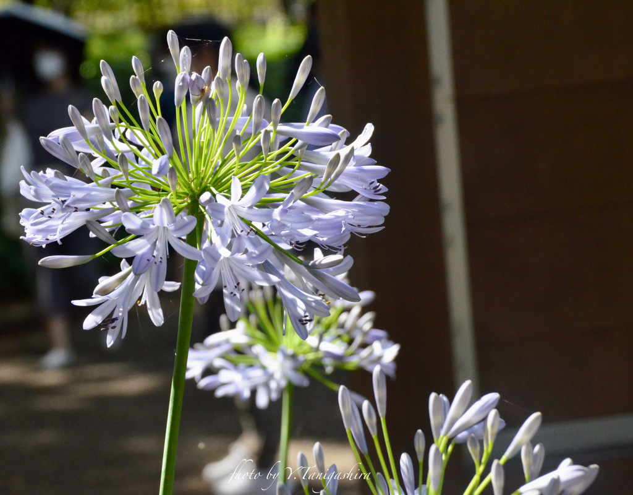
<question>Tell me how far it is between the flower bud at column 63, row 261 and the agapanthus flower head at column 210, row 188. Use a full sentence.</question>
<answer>A string stretched from the flower bud at column 63, row 261 to the agapanthus flower head at column 210, row 188 would measure 0.086 metres.</answer>
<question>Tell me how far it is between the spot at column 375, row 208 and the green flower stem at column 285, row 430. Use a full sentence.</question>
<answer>A string stretched from the spot at column 375, row 208 to the green flower stem at column 285, row 430 would measure 0.266 metres.</answer>
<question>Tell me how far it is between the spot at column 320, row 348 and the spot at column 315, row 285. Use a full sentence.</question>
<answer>A string stretched from the spot at column 320, row 348 to the spot at column 315, row 285 would measure 0.220 metres.</answer>
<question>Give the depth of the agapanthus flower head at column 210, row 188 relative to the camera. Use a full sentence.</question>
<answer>The depth of the agapanthus flower head at column 210, row 188 is 0.549 metres.</answer>
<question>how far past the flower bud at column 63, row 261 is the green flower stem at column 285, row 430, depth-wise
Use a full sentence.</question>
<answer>The depth of the green flower stem at column 285, row 430 exceeds that of the flower bud at column 63, row 261 by 0.218 metres.</answer>
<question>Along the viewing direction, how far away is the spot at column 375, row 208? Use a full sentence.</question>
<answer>Measured from the camera, the spot at column 375, row 208 is 0.532 metres away.</answer>
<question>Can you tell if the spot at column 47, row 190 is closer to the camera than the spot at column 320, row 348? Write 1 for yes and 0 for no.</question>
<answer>1</answer>
